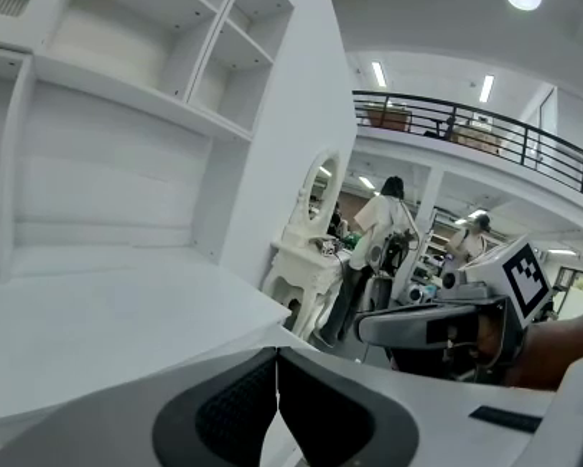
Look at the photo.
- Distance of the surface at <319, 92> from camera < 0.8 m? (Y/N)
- N.
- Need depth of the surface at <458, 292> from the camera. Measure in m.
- Approx. 0.193 m.
